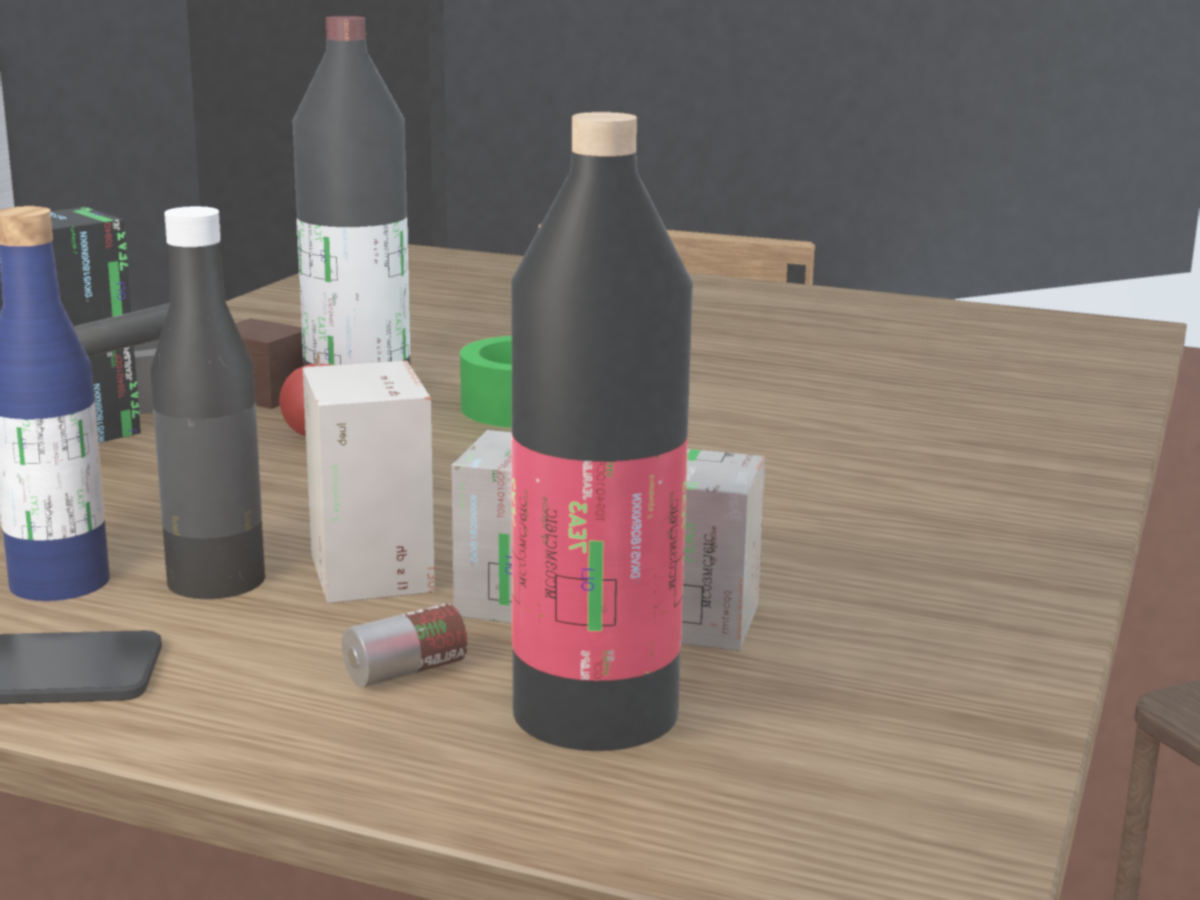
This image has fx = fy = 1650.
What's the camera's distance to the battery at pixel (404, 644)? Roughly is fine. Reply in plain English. The distance between the camera and the battery at pixel (404, 644) comes out to 35 inches.
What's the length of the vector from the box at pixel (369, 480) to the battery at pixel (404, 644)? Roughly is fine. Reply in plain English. distance from the box at pixel (369, 480) to the battery at pixel (404, 644) is roughly 5 inches
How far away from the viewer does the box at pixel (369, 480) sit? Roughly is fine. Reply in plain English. The distance from the camera to the box at pixel (369, 480) is 39 inches.
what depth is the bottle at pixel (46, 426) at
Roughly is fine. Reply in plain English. Measured from the camera, the bottle at pixel (46, 426) is 38 inches away.
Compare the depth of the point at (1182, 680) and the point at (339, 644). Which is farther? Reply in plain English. Out of the point at (1182, 680) and the point at (339, 644), the one further from the camera is the point at (1182, 680).
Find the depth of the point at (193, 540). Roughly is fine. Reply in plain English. Seen from the camera, the point at (193, 540) lies at a depth of 39 inches.
